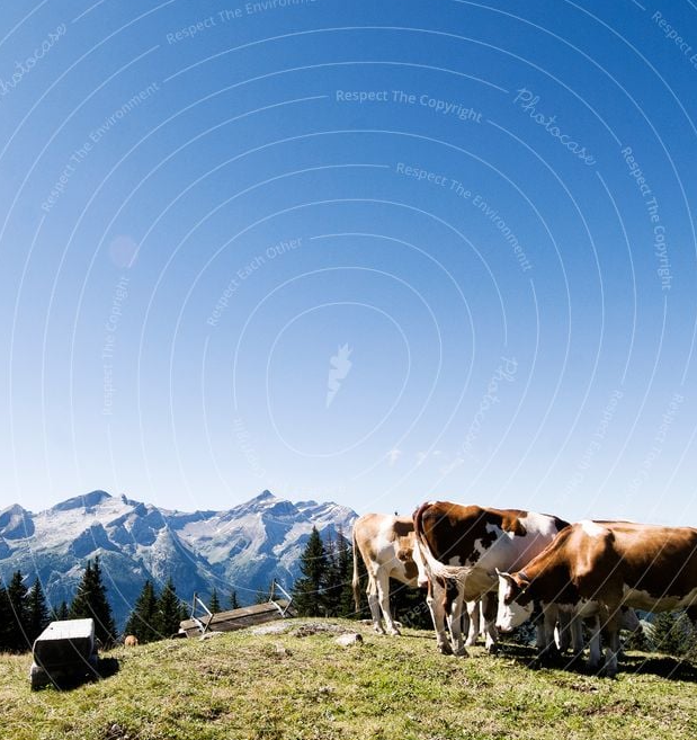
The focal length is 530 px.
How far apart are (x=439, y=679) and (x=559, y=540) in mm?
5247

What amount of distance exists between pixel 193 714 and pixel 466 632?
13.3m

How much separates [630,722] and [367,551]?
12.4 meters

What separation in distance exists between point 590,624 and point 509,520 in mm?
3858

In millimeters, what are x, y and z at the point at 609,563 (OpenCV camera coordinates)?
(6855, 5206, 13628)

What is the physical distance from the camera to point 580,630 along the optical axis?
49.3 feet

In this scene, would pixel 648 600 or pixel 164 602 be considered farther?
pixel 164 602

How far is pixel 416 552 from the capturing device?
1779 cm

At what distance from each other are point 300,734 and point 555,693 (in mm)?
5884

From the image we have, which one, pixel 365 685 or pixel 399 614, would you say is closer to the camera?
pixel 365 685

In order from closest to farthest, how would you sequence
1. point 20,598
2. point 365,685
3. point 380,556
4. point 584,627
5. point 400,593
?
point 365,685, point 584,627, point 380,556, point 400,593, point 20,598

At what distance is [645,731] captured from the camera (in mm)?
9237

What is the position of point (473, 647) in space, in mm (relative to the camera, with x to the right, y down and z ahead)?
(3955, 8911, 16148)

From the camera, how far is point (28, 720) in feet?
31.0

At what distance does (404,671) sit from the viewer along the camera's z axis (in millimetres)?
12440

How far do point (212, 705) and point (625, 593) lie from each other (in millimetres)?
10536

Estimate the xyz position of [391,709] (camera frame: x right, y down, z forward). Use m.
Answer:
(0.84, 6.79, 9.96)

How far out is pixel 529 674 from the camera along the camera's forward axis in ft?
41.6

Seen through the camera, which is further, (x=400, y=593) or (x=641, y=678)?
(x=400, y=593)

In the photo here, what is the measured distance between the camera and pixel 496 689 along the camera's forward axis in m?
11.3

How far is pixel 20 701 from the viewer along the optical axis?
1066 centimetres

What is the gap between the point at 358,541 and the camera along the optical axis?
860 inches

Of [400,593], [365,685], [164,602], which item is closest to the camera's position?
[365,685]
